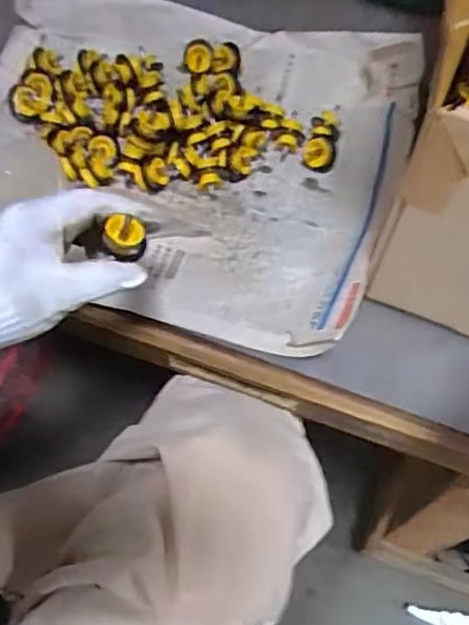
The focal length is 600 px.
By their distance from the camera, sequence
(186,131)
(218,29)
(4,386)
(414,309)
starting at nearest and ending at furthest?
(414,309), (186,131), (218,29), (4,386)

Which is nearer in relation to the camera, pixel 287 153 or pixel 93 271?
pixel 93 271

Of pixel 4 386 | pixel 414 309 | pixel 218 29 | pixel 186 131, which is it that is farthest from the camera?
pixel 4 386

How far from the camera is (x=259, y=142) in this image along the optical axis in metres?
0.628

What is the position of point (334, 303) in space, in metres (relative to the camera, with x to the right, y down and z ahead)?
(0.085, -0.005, 0.518)

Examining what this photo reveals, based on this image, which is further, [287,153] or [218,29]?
[218,29]

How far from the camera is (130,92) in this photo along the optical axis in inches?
25.69

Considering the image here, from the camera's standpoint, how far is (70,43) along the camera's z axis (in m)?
0.686

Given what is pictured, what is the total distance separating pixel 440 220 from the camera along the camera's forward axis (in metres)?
0.451

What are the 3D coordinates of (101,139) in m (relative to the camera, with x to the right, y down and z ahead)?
(-0.128, -0.162, 0.607)

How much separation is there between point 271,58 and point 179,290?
12.13 inches

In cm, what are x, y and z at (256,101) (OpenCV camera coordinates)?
(2.1, -20.4, 63.8)

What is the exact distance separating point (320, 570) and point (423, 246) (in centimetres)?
73.5

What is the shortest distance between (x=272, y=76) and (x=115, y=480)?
0.472 meters

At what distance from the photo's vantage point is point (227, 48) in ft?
2.250

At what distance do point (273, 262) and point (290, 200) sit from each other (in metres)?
0.081

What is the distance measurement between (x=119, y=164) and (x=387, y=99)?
28.5 centimetres

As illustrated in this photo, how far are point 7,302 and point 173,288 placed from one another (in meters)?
0.180

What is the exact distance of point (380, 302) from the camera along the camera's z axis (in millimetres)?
535

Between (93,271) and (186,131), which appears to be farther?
(186,131)

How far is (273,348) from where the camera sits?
1.707 ft

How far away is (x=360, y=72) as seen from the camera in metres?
0.681

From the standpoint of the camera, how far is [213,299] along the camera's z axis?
0.549 m
